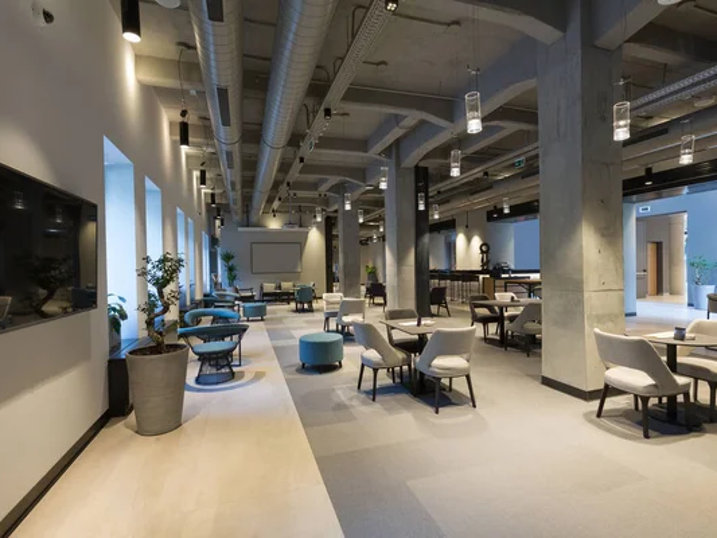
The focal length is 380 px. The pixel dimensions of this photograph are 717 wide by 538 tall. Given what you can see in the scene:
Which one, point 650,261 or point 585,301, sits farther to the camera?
point 650,261

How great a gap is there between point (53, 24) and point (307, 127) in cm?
478

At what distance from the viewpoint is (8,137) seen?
7.52 ft

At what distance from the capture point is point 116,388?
12.5ft

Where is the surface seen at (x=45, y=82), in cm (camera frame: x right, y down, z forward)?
(-222, -132, 271)

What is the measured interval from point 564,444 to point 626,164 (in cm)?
820

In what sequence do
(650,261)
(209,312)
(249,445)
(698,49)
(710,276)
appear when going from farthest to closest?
1. (650,261)
2. (710,276)
3. (209,312)
4. (698,49)
5. (249,445)

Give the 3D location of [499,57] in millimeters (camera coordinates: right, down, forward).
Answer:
(1967, -2951, 5361)

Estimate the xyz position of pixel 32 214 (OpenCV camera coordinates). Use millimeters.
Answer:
(-2061, -345, 2423)

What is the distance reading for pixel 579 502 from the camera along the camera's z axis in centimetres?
237

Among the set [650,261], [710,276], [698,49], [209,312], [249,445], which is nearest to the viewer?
[249,445]

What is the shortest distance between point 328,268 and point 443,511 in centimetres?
1520

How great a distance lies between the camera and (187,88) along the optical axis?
5363 mm

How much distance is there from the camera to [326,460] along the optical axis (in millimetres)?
2933

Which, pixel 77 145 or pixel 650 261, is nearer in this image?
pixel 77 145

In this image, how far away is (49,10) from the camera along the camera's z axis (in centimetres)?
274

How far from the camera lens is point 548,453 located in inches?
117

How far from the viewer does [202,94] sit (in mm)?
6147

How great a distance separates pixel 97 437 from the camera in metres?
3.38

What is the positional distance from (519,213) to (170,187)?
11.0m

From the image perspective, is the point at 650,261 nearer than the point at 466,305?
No

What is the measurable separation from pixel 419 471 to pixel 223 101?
174 inches

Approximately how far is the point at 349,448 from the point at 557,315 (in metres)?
2.83
